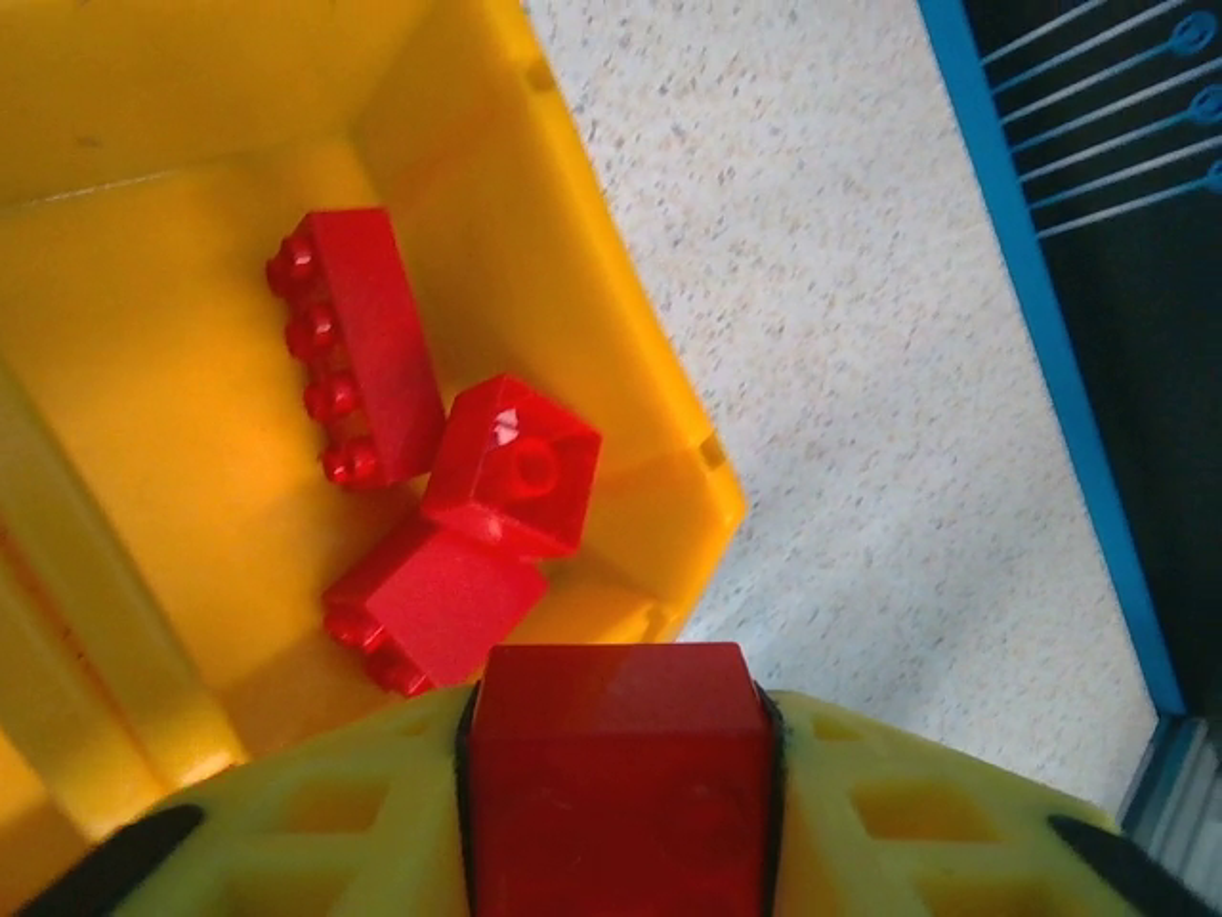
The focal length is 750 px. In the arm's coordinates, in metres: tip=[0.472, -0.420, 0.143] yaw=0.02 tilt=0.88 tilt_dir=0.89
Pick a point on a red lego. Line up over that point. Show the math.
Red lego: pixel (615, 803)
Going straight down, the gripper lands at: (621, 730)
Offset right in the picture ≈ -0.009 m
Offset up in the picture ≈ -0.005 m
Picture right, in the arm's axes = (cos(yaw), sin(yaw)) = (cos(0.02), sin(0.02)) = (1.000, 0.020)
Picture up, in the arm's axes = (-sin(yaw), cos(yaw)) = (-0.020, 1.000)
Move = offset right × picture right + offset up × picture up = -0.009 × (1.000, 0.020) + (-0.005) × (-0.020, 1.000) = (-0.009, -0.005) m
New position = tip + move = (0.472, -0.420) + (-0.009, -0.005) = (0.463, -0.425) m
Distance to move = √((-0.009)² + (-0.005)²) = 0.010 m
Lined up before the move (within 0.02 m)? 0.010 < 0.02, so yes
